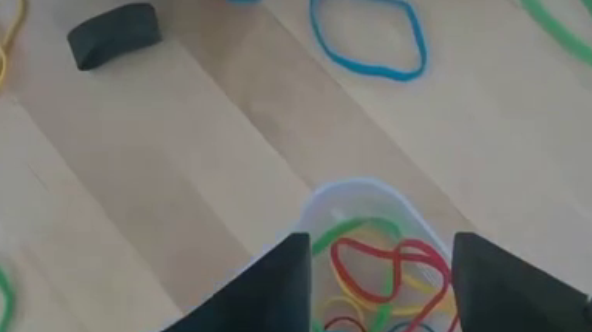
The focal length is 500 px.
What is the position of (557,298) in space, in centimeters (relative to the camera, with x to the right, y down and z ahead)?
(3.7, 1.9, 7.0)

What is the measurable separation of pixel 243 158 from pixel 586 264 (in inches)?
6.99

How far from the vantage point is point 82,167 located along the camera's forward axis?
287 mm

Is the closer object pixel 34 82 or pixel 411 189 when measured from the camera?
pixel 411 189

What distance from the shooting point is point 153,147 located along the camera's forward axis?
0.919ft

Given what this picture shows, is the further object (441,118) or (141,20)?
(141,20)

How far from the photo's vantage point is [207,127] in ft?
0.904

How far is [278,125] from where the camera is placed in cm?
26.8

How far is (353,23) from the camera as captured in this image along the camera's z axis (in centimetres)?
26.7

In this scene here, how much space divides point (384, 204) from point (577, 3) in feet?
0.460

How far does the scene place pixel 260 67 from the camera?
274 mm

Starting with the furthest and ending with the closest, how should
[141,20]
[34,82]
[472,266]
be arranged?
[34,82] > [141,20] > [472,266]

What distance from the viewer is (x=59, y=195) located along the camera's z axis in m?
0.287

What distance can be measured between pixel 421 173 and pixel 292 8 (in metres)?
0.112

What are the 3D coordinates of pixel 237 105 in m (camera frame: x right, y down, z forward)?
(-0.031, -0.032, 0.274)

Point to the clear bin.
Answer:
(330,207)

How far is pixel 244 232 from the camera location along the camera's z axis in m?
0.264

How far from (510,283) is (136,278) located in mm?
234
